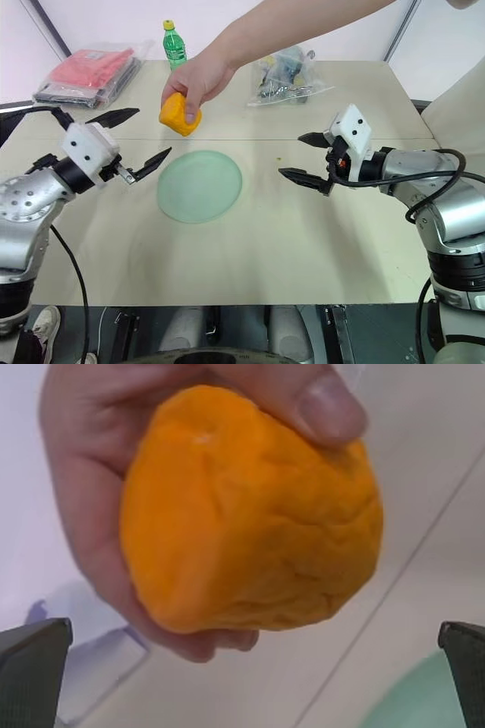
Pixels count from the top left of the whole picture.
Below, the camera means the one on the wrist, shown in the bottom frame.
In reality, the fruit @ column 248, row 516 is 7 cm wide.
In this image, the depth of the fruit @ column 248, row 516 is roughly 11 cm.
